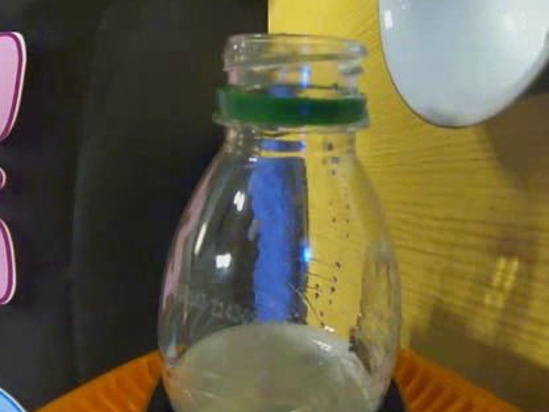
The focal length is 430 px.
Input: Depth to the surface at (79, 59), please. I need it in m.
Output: 0.466
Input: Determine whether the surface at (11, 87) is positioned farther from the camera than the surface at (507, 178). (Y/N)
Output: Y
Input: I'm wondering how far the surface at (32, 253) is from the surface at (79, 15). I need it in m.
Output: 0.347
